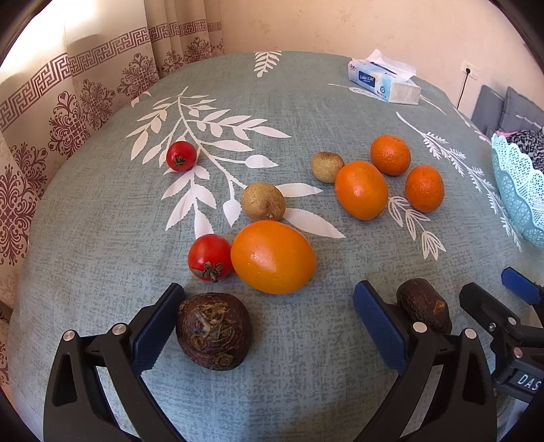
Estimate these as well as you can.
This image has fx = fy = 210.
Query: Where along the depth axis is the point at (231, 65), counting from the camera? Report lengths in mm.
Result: That's 364 mm.
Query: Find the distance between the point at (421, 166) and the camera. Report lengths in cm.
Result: 13.2 cm.
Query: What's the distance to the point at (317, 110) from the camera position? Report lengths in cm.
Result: It's 23.4 cm away.
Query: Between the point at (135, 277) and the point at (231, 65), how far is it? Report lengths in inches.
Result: Roughly 18.2 in in a straight line.
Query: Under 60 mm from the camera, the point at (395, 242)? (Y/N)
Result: N
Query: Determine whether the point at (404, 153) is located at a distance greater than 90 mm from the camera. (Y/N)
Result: Y
